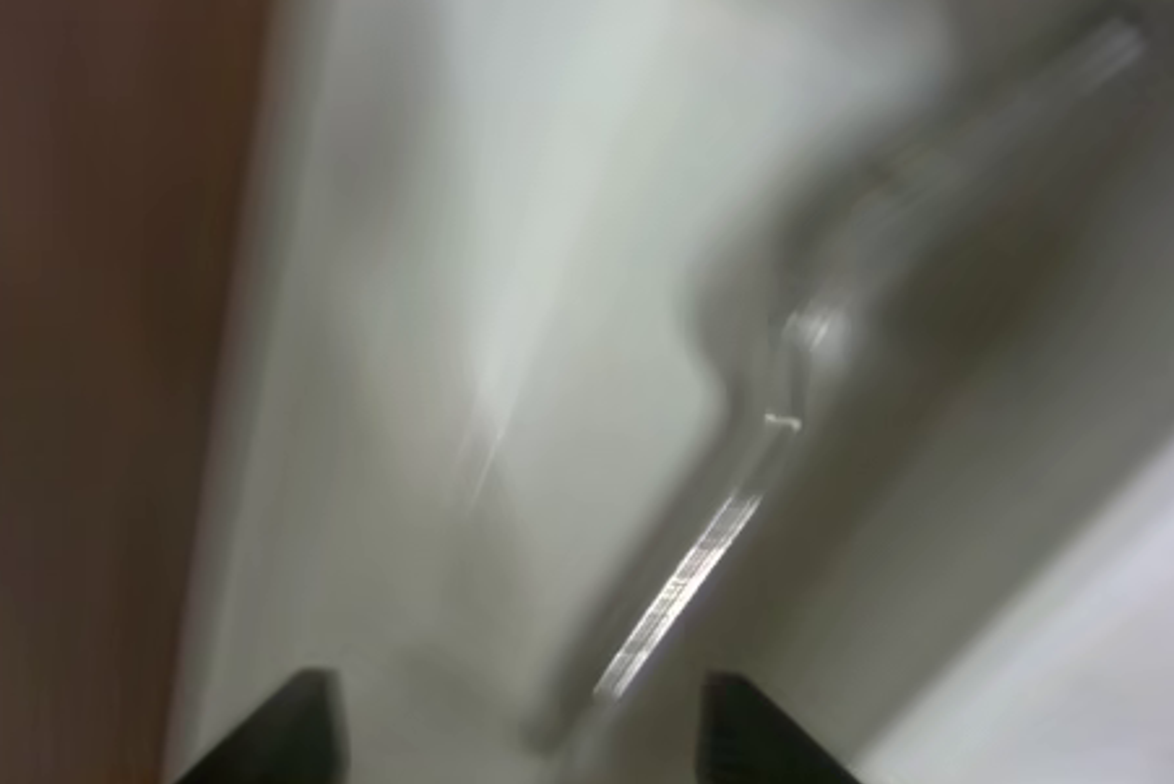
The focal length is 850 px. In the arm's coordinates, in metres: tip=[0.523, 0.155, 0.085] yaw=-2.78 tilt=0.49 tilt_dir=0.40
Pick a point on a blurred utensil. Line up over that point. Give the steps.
Blurred utensil: at (711, 548)
Where the gripper would land: (722, 414)
Offset right in the image ≈ 0.002 m
Offset up in the image ≈ -0.031 m
Image right, in the arm's axes = (cos(yaw), sin(yaw)) = (cos(-2.78), sin(-2.78)) = (-0.935, -0.354)
Image up, in the arm's axes = (-sin(yaw), cos(yaw)) = (0.354, -0.935)
Move = offset right · image right + offset up · image up = 0.002 · (-0.935, -0.354) + (-0.031) · (0.354, -0.935) = (-0.013, 0.028) m
New position = tip + move = (0.523, 0.155) + (-0.013, 0.028) = (0.510, 0.183) m
Distance to move = √((-0.013)² + 0.028²) = 0.031 m
Lined up to begin with (within 0.02 m)? 0.031 ≥ 0.02, so no
